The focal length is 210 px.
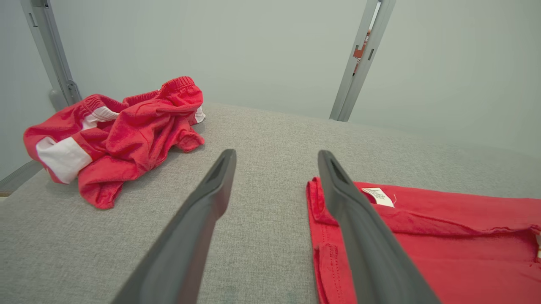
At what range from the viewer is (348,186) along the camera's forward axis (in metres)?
0.08

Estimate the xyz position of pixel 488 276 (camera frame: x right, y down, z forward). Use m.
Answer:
(0.216, 0.130, 0.187)

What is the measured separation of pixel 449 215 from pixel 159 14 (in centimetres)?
83.3

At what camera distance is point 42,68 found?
583 millimetres

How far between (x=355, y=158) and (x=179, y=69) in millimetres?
651

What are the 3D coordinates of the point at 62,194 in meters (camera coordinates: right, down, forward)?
(-0.222, 0.053, 0.211)

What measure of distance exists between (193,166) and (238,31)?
1.740 ft

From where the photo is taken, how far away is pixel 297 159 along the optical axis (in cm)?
30.4

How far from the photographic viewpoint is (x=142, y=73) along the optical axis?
0.72m

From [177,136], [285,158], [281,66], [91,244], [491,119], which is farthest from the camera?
[491,119]

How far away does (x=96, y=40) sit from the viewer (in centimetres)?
66.3

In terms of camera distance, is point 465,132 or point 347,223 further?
point 465,132

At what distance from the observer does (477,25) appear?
0.58 meters

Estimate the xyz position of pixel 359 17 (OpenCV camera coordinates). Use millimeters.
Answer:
(264, -379, 597)

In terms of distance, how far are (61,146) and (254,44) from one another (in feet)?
1.91

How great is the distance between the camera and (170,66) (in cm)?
70.1

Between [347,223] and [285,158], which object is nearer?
[347,223]

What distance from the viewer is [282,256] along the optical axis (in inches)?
7.42

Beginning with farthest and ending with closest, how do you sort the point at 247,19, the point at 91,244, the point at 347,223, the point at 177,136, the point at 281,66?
1. the point at 281,66
2. the point at 247,19
3. the point at 177,136
4. the point at 91,244
5. the point at 347,223

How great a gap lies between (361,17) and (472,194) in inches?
21.47

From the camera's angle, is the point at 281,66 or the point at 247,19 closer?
the point at 247,19

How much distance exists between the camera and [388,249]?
0.190ft

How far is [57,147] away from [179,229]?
0.22 metres
